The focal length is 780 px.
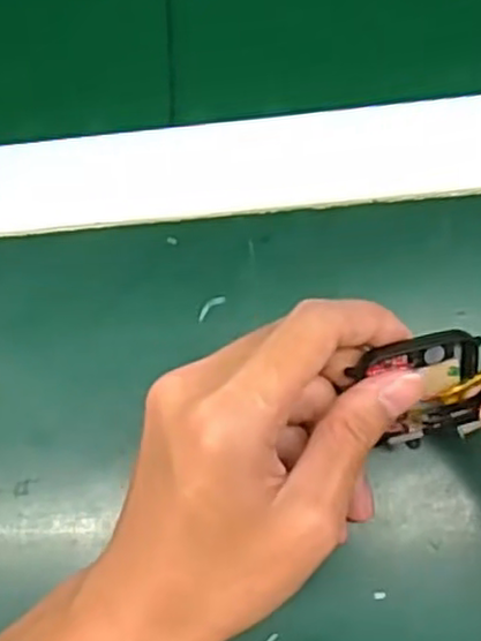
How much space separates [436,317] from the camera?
32.3cm

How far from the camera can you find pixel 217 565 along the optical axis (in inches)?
9.40

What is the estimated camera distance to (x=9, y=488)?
308 mm

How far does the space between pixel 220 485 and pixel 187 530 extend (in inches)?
0.76

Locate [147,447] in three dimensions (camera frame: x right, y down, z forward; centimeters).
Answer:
(-3.1, 4.2, 25.2)

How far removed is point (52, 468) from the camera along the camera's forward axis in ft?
1.017

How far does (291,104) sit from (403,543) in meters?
0.500

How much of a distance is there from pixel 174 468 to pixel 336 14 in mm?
542

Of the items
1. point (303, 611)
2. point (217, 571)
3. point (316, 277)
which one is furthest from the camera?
point (316, 277)

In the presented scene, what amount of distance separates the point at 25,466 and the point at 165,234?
112 mm

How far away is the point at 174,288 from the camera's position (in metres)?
0.326

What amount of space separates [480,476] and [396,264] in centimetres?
9.0

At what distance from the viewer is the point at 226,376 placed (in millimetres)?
243

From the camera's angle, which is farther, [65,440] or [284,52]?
[284,52]

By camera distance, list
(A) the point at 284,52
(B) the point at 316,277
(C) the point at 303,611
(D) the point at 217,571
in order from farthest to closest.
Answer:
(A) the point at 284,52 → (B) the point at 316,277 → (C) the point at 303,611 → (D) the point at 217,571

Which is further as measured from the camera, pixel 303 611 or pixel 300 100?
pixel 300 100

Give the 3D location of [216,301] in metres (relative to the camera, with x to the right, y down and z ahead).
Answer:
(-0.010, -0.007, 0.325)

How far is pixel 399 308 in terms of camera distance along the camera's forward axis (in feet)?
1.070

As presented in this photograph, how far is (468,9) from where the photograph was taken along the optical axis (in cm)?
64.5

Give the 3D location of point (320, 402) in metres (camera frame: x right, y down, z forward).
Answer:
(0.028, 0.030, 0.284)

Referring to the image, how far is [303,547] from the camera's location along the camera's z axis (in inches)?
9.68

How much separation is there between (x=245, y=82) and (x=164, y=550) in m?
0.543

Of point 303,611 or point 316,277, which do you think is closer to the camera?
point 303,611
